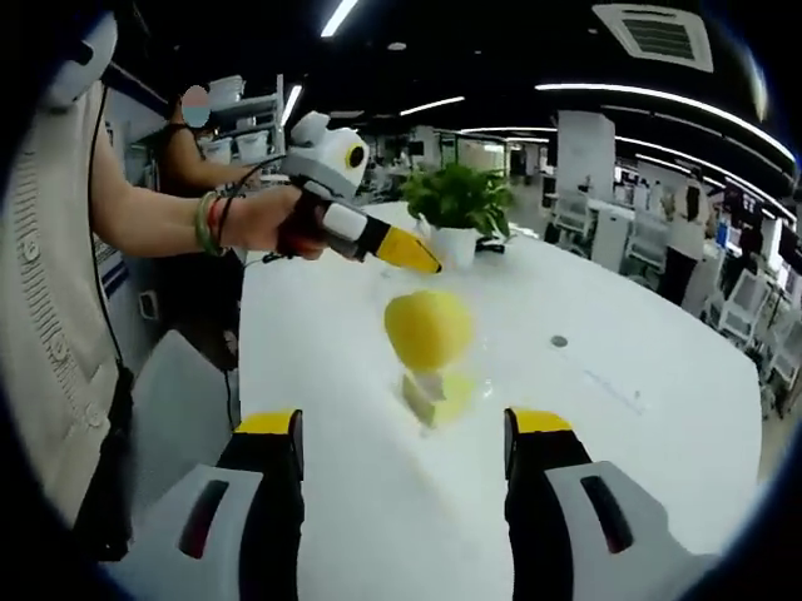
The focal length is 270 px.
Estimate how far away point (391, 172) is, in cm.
521.9
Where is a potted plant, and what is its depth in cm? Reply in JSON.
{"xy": [464, 200], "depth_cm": 69.0}
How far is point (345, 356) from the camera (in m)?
0.482
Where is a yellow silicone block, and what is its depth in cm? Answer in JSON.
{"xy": [427, 322], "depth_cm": 21.9}
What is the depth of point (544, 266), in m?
0.820
